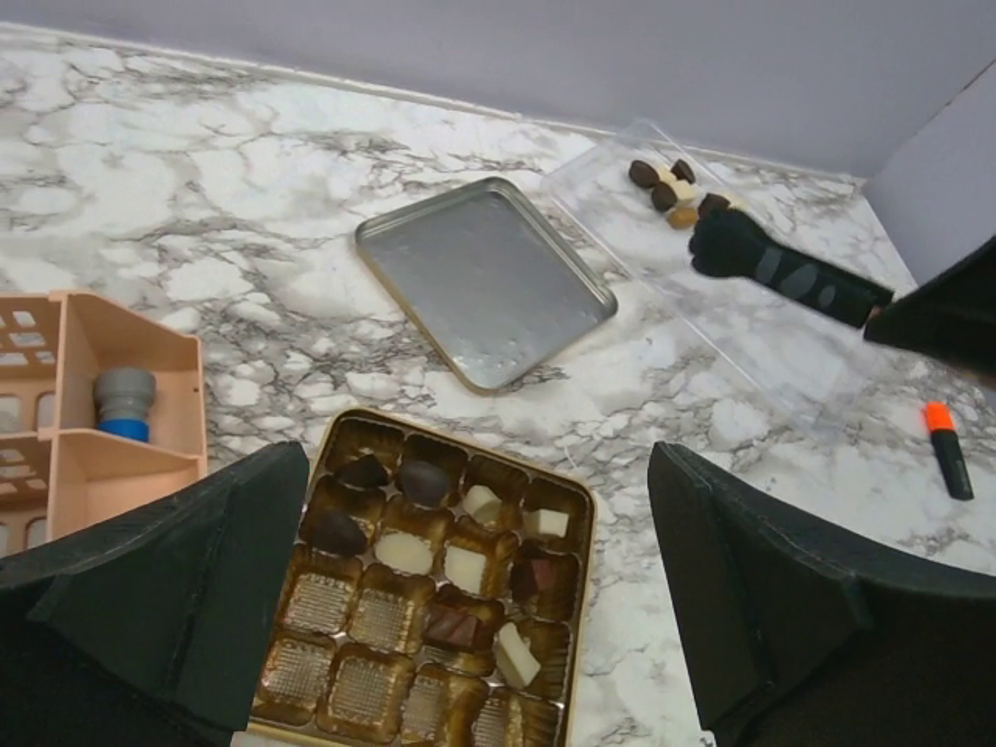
Q: To get the peach organizer at pixel (70, 475) over to the tray at pixel (475, 265), would it have to move closer to the camera or farther from the camera?
a. farther
b. closer
A: a.
Q: Which side of the image would the peach organizer at pixel (70, 475) move toward on its way to the tray at pixel (475, 265), the left or the right?
a. left
b. right
A: b.
Q: Looking at the frame, which way is the peach organizer at pixel (70, 475) from the tray at pixel (475, 265), up or down?
a. down
b. up
A: a.
